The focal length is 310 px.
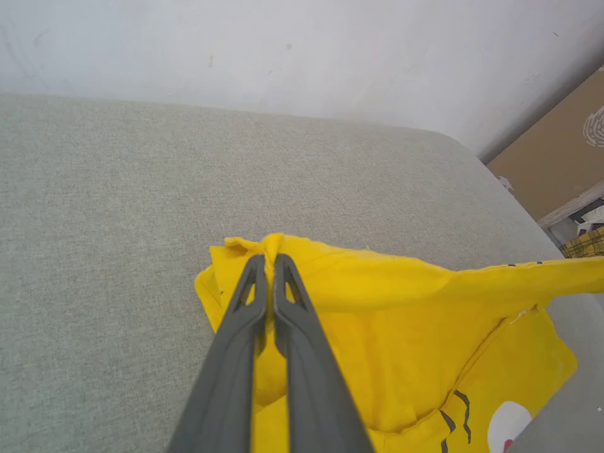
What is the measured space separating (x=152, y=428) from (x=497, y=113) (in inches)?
44.30

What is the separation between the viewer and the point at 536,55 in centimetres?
78.6

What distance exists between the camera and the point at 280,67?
1.764ft

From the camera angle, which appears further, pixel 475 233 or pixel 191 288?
pixel 475 233

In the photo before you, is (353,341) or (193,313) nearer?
(193,313)

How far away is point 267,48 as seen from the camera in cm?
49.7

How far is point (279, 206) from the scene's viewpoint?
1.051 ft

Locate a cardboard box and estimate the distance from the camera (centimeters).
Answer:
(591, 144), 87.6 centimeters

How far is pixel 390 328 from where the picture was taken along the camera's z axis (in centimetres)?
28.4

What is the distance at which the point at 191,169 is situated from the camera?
12.15 inches

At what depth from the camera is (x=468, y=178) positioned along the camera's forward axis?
0.564 m

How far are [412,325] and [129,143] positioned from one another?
0.328m

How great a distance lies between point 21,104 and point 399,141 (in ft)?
1.706

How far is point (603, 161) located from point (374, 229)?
3.007ft

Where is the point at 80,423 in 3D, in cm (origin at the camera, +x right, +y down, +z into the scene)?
(-12.5, 11.2, 16.5)

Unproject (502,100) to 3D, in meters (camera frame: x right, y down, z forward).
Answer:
(0.575, -0.363, 0.905)

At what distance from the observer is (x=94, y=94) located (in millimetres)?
444

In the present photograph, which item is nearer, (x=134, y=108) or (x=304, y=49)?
(x=134, y=108)
